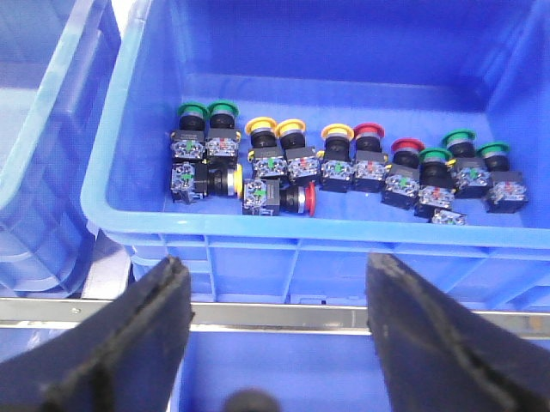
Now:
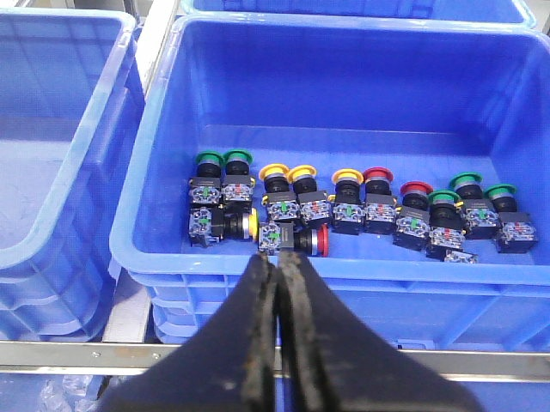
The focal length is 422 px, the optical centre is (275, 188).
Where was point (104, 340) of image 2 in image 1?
[83, 296]
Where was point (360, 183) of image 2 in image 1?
[350, 139]
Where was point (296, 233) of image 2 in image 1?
[282, 190]
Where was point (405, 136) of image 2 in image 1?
[399, 90]
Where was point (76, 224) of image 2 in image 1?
[47, 178]
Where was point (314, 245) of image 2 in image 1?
[301, 202]
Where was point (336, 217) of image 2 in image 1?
[324, 174]
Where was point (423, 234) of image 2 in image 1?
[412, 193]
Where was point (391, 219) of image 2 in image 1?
[380, 177]
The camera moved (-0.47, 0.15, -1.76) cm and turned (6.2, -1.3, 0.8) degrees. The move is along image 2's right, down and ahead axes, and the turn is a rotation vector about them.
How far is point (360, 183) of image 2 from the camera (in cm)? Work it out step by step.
Same point in image 1: (350, 139)
Lens distortion: small
Corrected for the turn = (350, 139) rotated by (-6.2, 1.3, -0.8) degrees = (359, 184)
Disparity in x = 359 - 360 = -1 px, too small to triangulate
Depth by eye ≈ 51.2 cm
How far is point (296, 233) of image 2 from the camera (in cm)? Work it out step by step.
Same point in image 1: (282, 190)
Lens distortion: small
Corrected for the turn = (282, 190) rotated by (-6.2, 1.3, -0.8) degrees = (292, 236)
Disparity in x = 292 - 296 = -4 px, too small to triangulate
Depth by eye ≈ 46.2 cm
